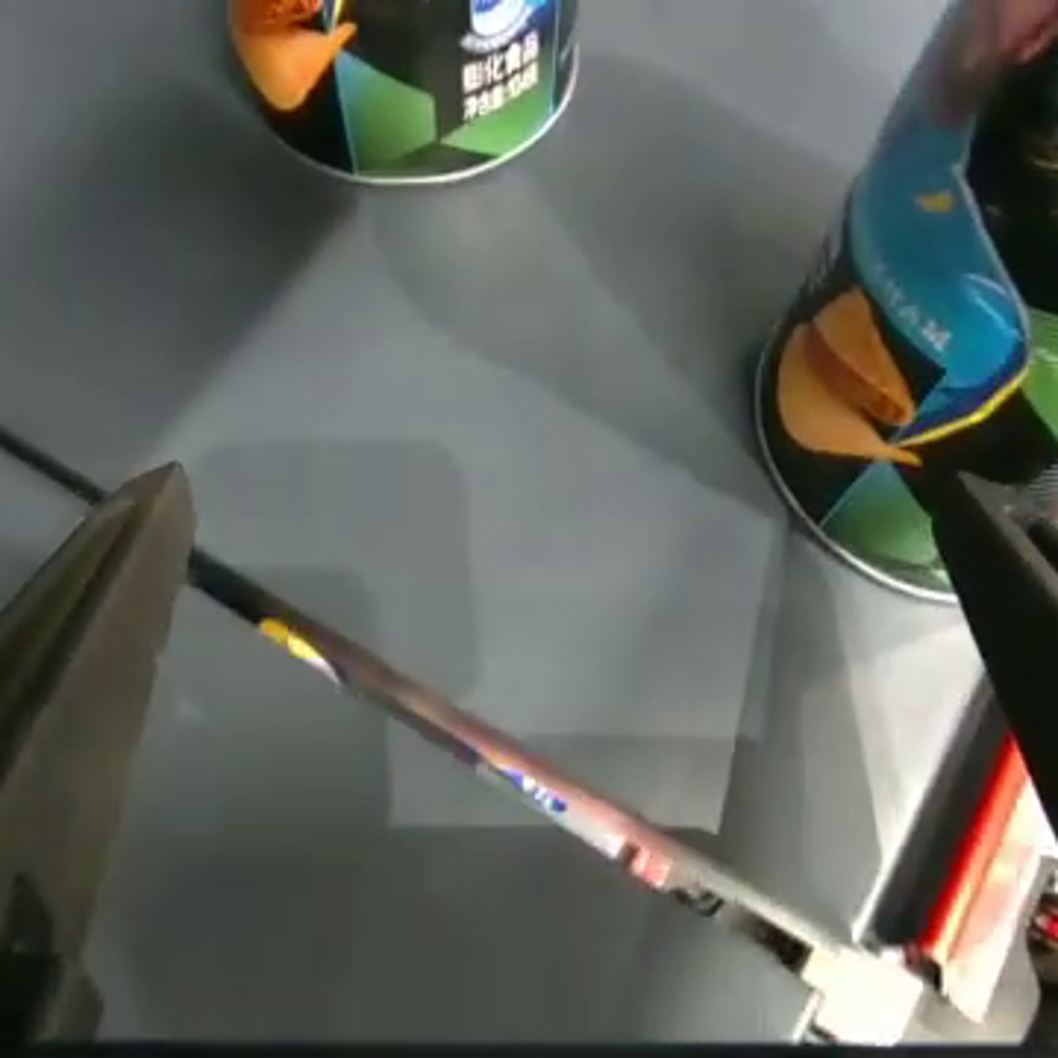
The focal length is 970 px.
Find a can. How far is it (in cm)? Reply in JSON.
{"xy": [412, 89], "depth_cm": 16.8}
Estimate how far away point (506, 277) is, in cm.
18.0
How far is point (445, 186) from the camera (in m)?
0.189
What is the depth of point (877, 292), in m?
0.119
